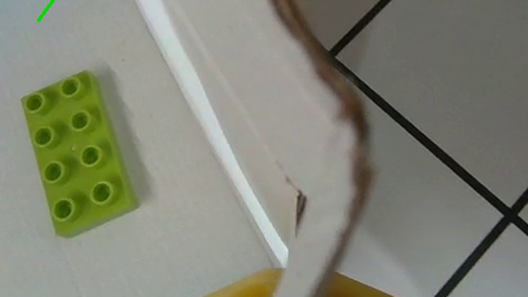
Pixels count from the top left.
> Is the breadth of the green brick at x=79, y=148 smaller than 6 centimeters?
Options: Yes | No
Yes
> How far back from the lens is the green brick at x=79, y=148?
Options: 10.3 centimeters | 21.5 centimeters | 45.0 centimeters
21.5 centimeters
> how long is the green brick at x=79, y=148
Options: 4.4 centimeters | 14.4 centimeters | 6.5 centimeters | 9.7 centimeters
6.5 centimeters
